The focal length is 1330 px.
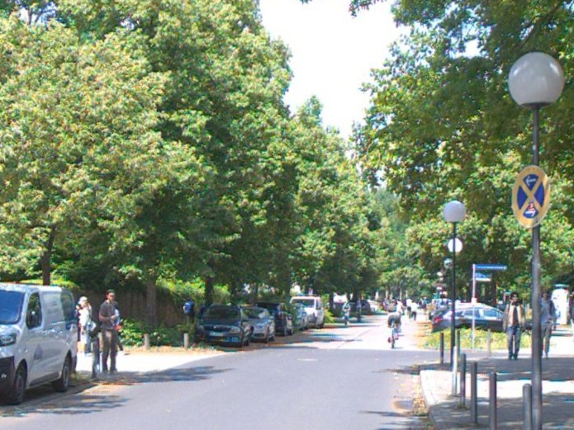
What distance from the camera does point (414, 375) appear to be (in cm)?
2907

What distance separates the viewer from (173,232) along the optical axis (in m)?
43.0

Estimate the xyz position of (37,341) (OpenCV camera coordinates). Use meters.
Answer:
(-4.23, 2.04, 22.43)

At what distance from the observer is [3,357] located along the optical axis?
21.1 metres

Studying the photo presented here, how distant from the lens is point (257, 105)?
1779 inches

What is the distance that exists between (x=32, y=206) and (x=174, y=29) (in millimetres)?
16482

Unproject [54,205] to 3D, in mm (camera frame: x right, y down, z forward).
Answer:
(-4516, -172, 25749)

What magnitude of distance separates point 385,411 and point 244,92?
26.4 meters

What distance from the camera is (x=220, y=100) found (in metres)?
47.0

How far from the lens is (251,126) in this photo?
4500cm

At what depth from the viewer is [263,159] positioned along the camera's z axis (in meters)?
53.0

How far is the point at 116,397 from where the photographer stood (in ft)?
75.2

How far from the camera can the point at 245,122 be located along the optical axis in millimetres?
45098

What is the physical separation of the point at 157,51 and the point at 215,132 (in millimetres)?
3714

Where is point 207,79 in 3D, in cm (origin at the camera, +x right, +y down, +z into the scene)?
(-273, -439, 4581)

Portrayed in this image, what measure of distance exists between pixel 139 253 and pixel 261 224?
10031 mm

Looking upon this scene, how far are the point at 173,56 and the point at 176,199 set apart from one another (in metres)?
5.12

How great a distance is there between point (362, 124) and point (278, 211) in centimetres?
2493
